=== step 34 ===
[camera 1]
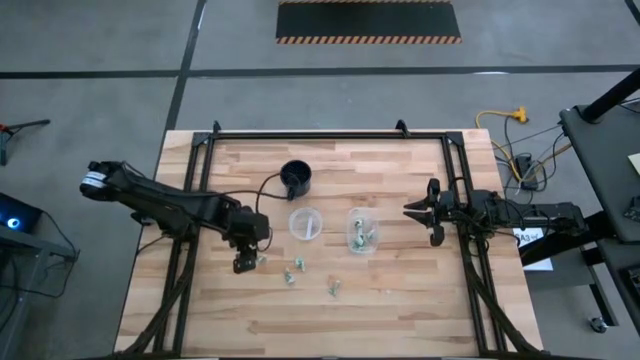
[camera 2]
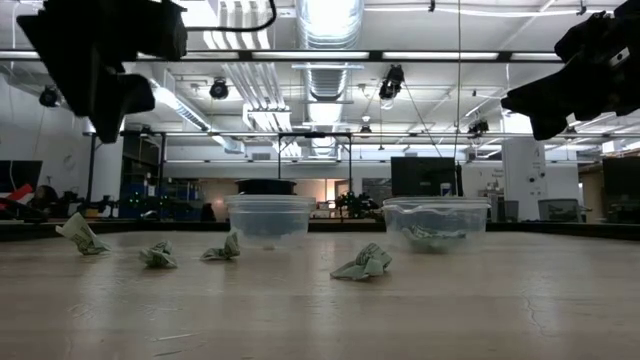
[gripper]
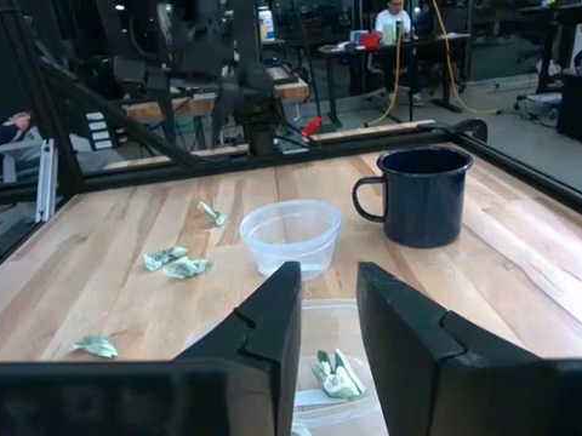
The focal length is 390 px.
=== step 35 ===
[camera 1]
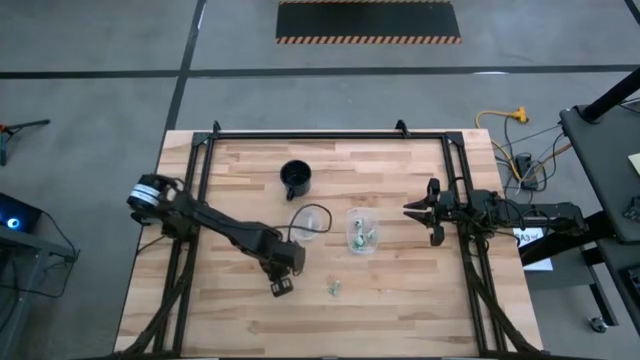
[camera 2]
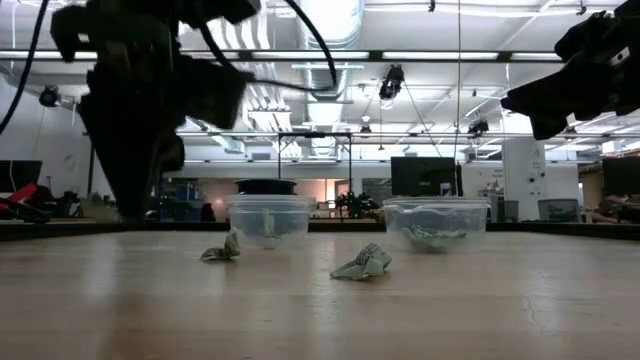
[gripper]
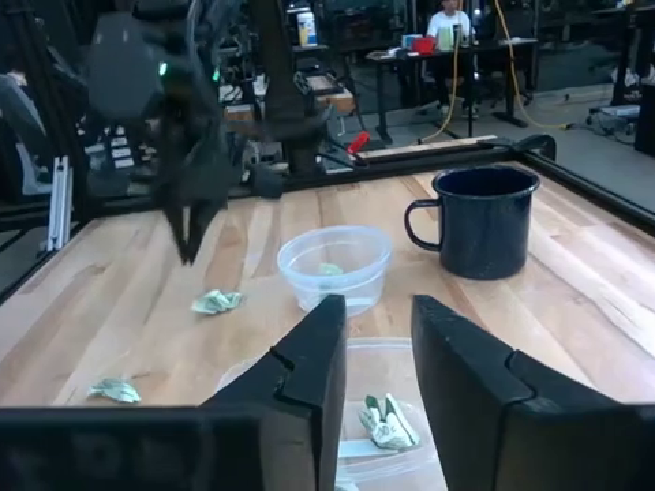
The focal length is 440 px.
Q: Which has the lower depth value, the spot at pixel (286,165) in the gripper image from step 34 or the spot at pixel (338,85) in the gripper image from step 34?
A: The spot at pixel (286,165) in the gripper image from step 34
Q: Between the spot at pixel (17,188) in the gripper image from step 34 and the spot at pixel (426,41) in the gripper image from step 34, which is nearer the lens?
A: The spot at pixel (17,188) in the gripper image from step 34
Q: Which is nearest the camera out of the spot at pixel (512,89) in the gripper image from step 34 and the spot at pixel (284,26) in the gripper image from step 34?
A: The spot at pixel (284,26) in the gripper image from step 34
